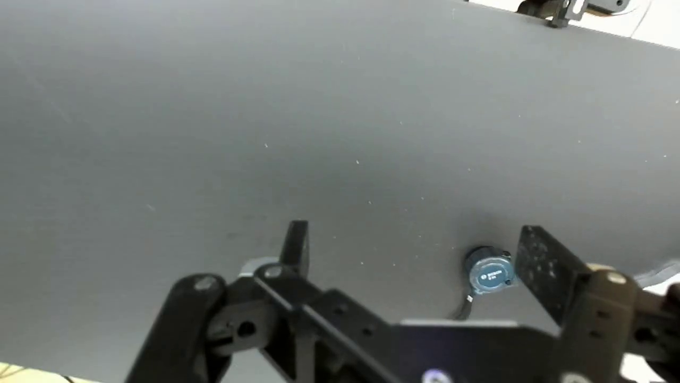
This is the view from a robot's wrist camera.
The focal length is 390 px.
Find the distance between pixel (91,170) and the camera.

528 mm.

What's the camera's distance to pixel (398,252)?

553 mm.

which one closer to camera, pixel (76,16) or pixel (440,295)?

Pixel (76,16).

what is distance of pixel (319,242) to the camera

553 mm.

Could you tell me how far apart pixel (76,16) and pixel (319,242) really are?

406 mm.

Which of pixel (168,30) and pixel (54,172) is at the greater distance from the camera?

Pixel (54,172).

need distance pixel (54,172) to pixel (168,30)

257 mm.

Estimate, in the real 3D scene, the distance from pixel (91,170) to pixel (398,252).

434 mm.

